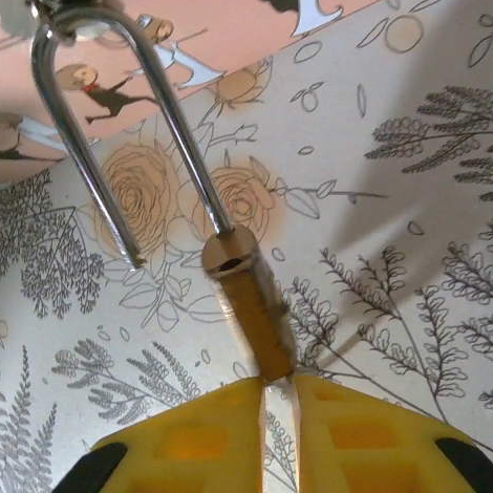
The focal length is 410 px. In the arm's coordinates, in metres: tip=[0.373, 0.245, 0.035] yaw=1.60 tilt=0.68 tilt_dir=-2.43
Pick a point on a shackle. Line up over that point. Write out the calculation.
Shackle: at (177, 127)
Where the gripper would land: (312, 375)
Offset right in the image: about -0.013 m
Offset up in the image: about 0.059 m
Image right, in the arm's axes = (cos(yaw), sin(yaw)) = (cos(1.60), sin(1.60)) = (-0.029, 1.000)
Image up, in the arm's axes = (-sin(yaw), cos(yaw)) = (-1.000, -0.029)
Move = offset right * image right + offset up * image up = -0.013 * (-0.029, 1.000) + 0.059 * (-1.000, -0.029) = (-0.059, -0.015) m
New position = tip + move = (0.373, 0.245) + (-0.059, -0.015) = (0.314, 0.230) m
Length of the move = sqrt((-0.059)^2 + (-0.015)^2) = 0.061 m
Lined up before the move (within 0.02 m)? 0.061 >= 0.02, so no
